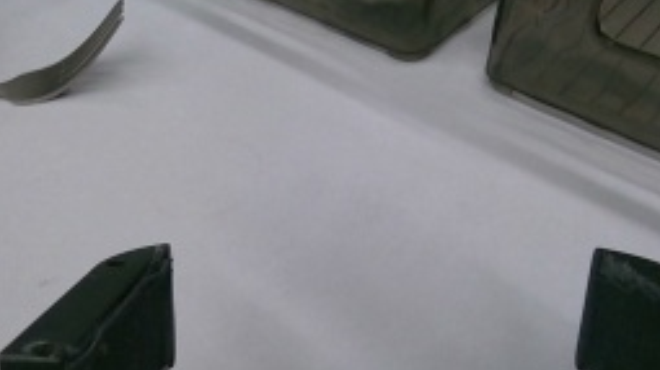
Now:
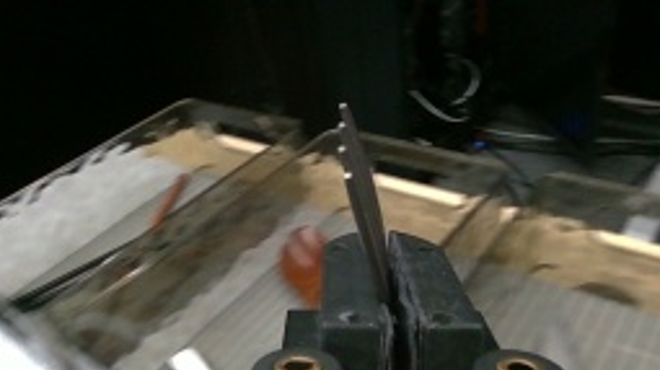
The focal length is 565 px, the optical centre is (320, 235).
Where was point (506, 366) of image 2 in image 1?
on the gripper
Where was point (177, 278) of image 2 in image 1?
out of view
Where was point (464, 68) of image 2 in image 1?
out of view
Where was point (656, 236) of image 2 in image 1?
out of view
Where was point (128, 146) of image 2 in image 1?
out of view
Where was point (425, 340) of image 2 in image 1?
on the gripper
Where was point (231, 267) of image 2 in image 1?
out of view
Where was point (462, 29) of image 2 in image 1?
out of view
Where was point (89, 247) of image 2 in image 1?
out of view
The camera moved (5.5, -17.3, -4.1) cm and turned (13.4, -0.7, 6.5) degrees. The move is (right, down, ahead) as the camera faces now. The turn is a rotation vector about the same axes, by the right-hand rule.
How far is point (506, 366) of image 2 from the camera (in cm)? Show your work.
Match in image 1: it moves with the camera, so can't triangulate
Depth ≈ 7.0 cm
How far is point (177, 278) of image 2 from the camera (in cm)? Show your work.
Match in image 1: out of view, so can't triangulate
Depth ≈ 38.2 cm
